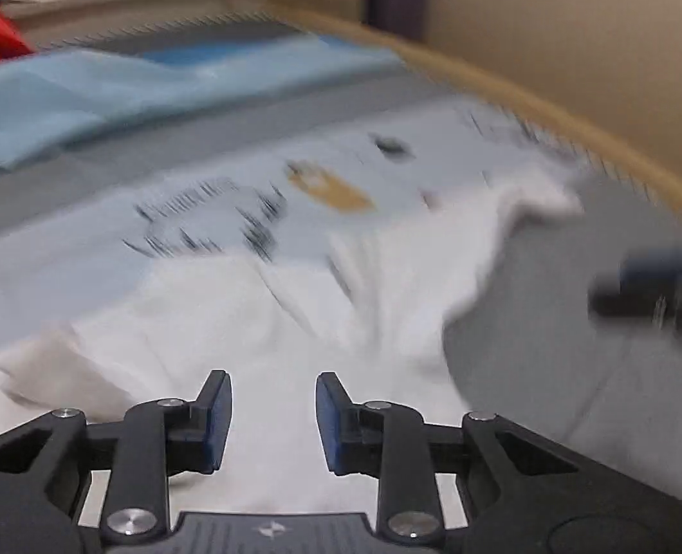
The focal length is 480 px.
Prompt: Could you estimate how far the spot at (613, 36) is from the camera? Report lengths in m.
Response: 0.975m

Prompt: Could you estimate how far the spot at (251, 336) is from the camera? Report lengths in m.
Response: 0.401m

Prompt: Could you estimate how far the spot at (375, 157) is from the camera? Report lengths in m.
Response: 0.692m

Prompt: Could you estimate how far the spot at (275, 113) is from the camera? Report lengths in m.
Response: 0.782m

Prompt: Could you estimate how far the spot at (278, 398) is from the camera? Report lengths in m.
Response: 0.355m

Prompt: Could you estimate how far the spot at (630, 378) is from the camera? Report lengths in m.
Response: 0.419m

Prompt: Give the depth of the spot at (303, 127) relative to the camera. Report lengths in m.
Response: 0.751m

